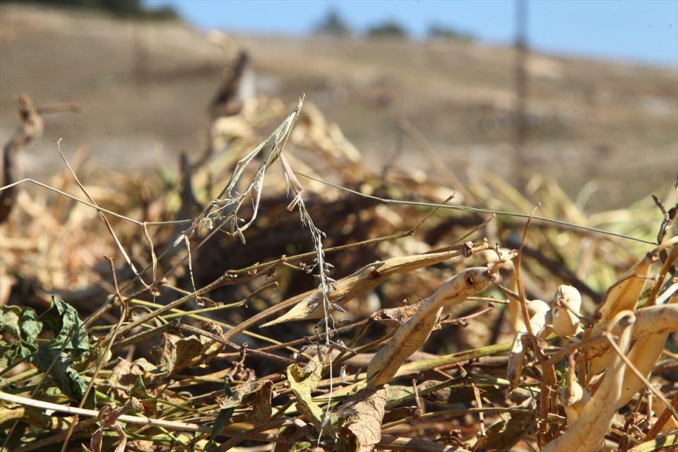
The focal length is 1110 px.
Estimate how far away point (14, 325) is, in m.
0.53
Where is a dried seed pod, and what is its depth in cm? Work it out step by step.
Position in the image: (363, 284)
Endpoints: (263, 324), (486, 244)
Apparent size = sqrt((486 - 263)^2 + (324 - 244)^2) = 237 px
Physical size ≈ 10.3 cm
Distance = focal length * physical size / apparent size = 1110 * 10.3 / 237 = 48.2 cm
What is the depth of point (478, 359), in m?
0.54
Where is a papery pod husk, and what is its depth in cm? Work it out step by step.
Position in the image: (424, 323)
Endpoints: (367, 380), (484, 267)
Apparent size = sqrt((484 - 367)^2 + (380 - 267)^2) = 163 px
Physical size ≈ 6.7 cm
Distance = focal length * physical size / apparent size = 1110 * 6.7 / 163 = 45.6 cm
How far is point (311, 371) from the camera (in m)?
0.47
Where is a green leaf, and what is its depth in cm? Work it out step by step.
Position in the image: (63, 373)
Endpoints: (39, 347), (94, 407)
Apparent size = sqrt((94 - 39)^2 + (407 - 347)^2) = 81 px
Physical size ≈ 3.7 cm
Distance = focal length * physical size / apparent size = 1110 * 3.7 / 81 = 50.7 cm
